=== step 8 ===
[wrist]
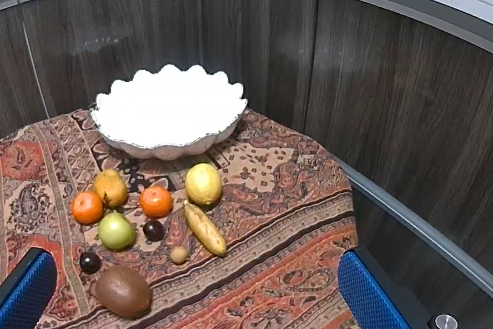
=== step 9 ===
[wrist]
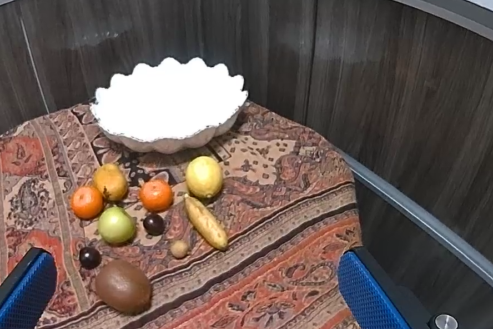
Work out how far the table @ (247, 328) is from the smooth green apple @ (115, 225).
roughly 205 millimetres
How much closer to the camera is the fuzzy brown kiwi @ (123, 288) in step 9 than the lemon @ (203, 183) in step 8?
139 millimetres
